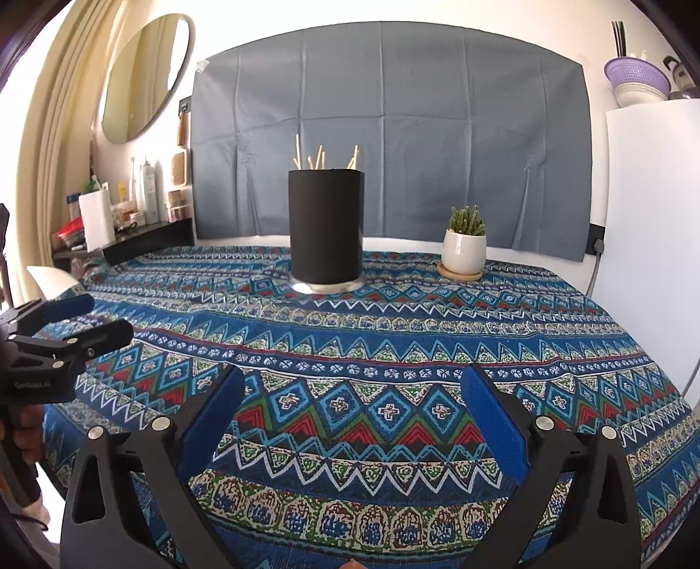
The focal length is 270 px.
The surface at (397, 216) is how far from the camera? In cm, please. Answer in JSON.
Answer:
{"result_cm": 62.3}
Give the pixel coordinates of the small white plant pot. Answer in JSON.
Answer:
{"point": [464, 252]}
